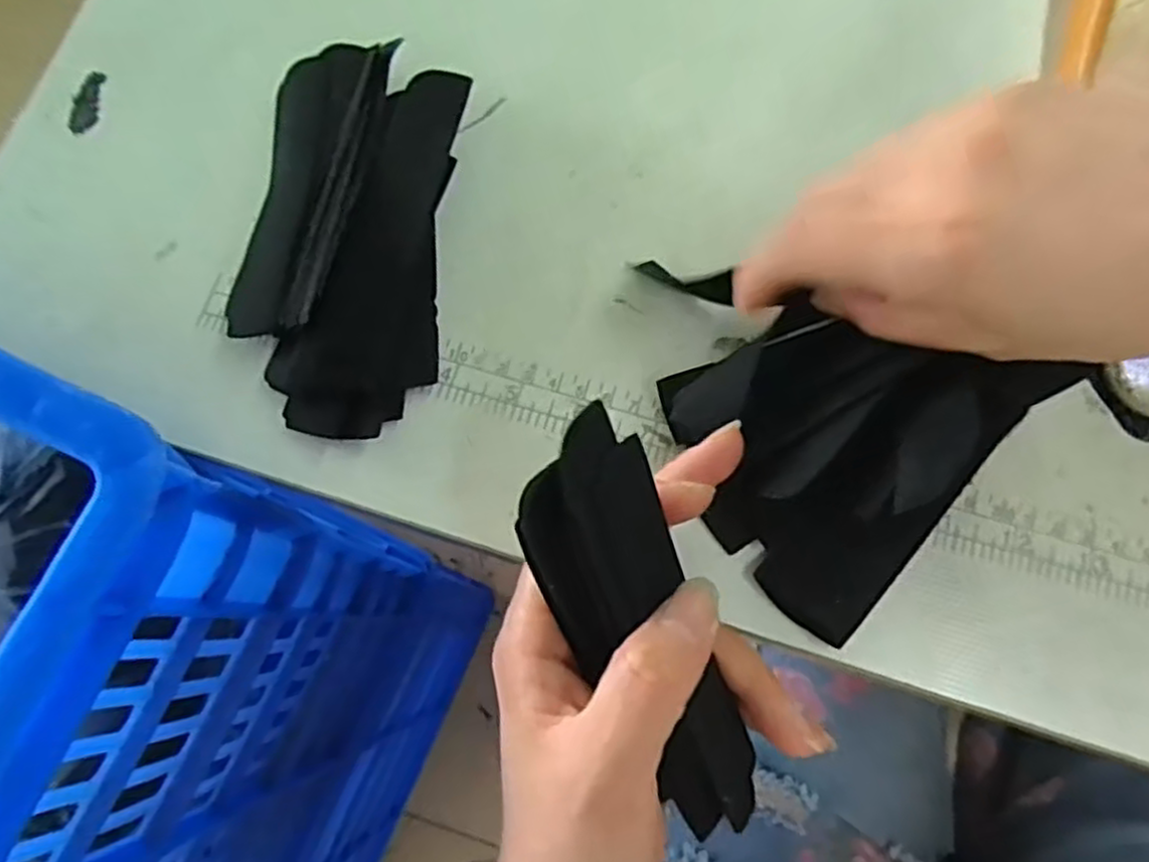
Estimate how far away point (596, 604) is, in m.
0.200
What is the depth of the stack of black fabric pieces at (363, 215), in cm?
27.7
